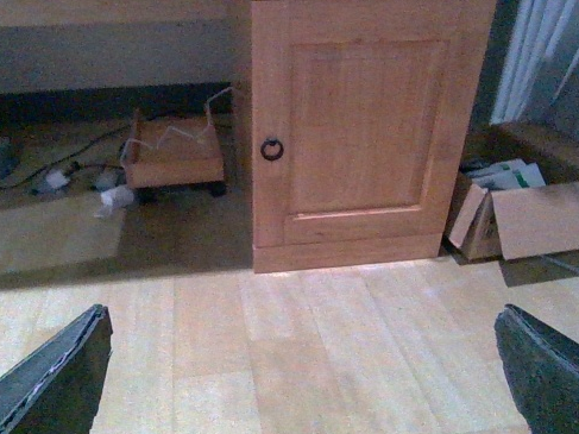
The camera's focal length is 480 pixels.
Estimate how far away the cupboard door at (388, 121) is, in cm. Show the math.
Physical size ~ 40.4 cm
Endpoints: (254, 123), (468, 121)
Size in pixels = sqrt((468 - 254)**2 + (123 - 121)**2) = 214 px
Depth = focal length * physical size / size in pixels = 480 * 40.4 / 214 = 90.6 cm
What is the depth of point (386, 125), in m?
0.88
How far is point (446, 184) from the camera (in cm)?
94.8
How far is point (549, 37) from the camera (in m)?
1.12
